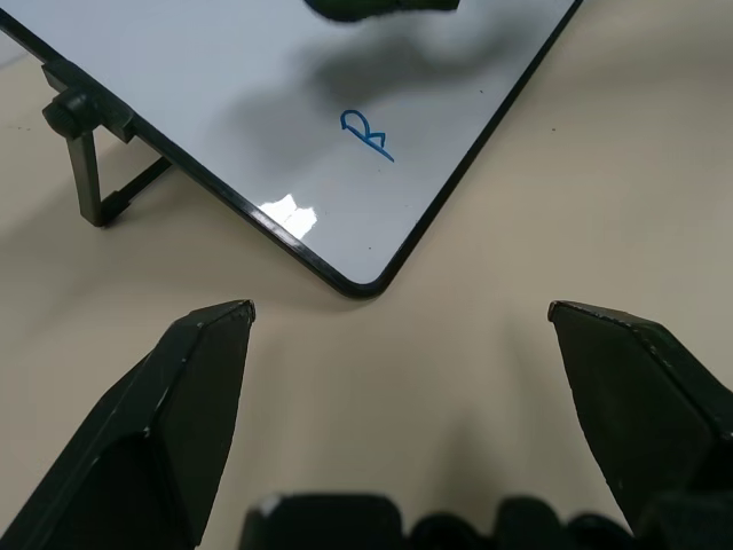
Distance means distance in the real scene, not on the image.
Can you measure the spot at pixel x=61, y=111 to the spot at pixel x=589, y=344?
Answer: 15.4 centimeters
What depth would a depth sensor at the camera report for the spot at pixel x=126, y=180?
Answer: 21.1 centimeters
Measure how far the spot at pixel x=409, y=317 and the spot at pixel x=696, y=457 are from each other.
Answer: 9.8 centimeters
